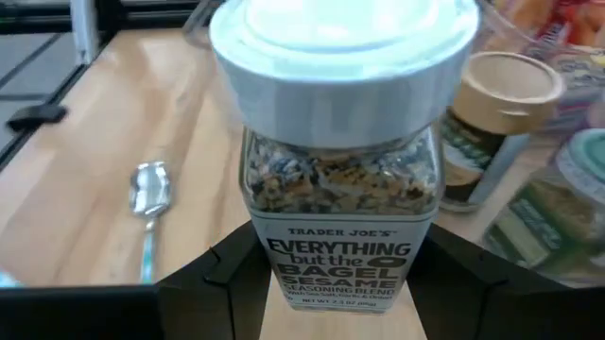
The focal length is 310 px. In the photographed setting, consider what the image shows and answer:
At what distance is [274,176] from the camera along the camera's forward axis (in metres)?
0.059

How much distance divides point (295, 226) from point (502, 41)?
32.1cm

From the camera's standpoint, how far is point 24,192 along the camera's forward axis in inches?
11.28

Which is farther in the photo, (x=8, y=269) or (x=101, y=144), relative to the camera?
(x=101, y=144)

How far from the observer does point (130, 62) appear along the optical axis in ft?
1.464

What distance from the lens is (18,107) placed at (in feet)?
1.235

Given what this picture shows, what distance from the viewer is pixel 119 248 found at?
245 mm

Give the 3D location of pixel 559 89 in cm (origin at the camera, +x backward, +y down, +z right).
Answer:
(-17.7, -4.8, 14.9)

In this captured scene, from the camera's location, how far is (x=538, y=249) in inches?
6.92

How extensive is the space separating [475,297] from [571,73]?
318mm

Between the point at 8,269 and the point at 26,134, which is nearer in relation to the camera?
the point at 8,269

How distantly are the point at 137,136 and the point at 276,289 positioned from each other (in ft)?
0.775

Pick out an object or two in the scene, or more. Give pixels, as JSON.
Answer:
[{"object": "glass seasoning jar", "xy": [341, 197]}]

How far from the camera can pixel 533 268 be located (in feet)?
0.601

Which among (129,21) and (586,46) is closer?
(586,46)

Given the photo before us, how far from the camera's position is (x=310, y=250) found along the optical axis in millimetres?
75

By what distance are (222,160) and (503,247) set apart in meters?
0.247

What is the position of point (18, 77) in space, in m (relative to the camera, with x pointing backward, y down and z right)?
(-0.423, -0.130, -0.400)
